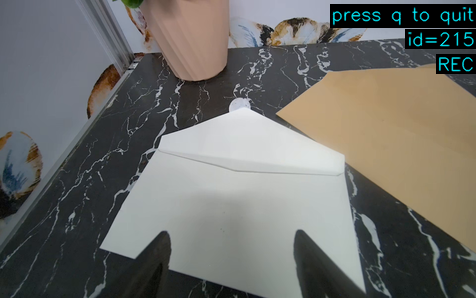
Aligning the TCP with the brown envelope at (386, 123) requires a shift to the right.
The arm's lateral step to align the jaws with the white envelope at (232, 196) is 0.1cm left.
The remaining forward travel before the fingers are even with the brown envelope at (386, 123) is 13.0cm.
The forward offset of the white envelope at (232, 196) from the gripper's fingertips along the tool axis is 6.6cm.
